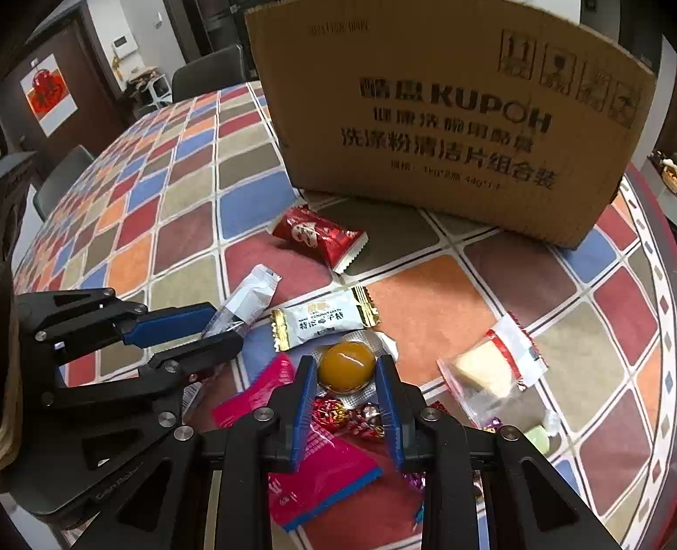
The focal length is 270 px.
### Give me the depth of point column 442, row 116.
0.118 meters

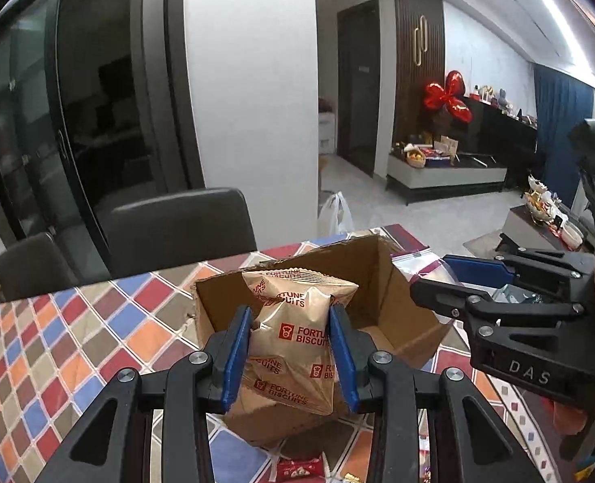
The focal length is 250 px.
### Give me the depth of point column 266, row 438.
0.198 meters

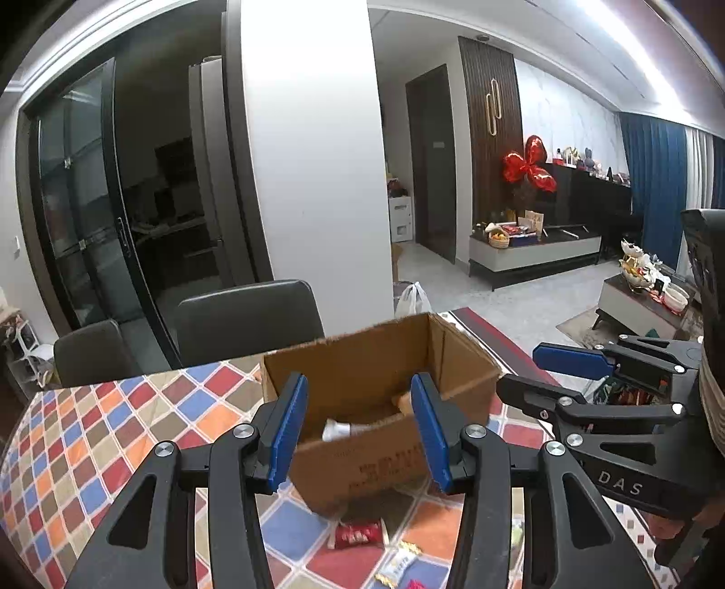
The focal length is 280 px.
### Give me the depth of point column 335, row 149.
1.077 meters

